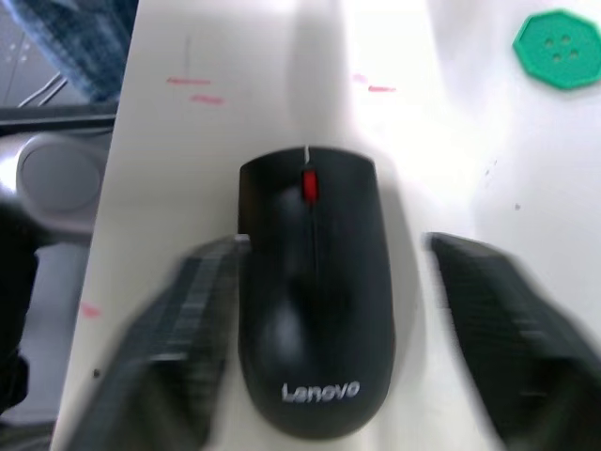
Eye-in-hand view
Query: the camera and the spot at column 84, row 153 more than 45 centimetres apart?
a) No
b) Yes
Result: a) No
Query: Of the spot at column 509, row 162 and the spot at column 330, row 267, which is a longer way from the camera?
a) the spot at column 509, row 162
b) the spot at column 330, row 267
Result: a) the spot at column 509, row 162
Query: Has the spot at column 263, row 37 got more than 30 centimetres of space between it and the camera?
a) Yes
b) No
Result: b) No
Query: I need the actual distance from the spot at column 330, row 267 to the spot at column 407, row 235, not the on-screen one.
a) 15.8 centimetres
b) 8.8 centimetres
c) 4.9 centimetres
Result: c) 4.9 centimetres
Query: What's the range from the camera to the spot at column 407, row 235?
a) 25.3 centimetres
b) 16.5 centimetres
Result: b) 16.5 centimetres
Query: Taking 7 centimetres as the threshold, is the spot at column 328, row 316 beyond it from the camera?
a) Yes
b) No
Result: a) Yes
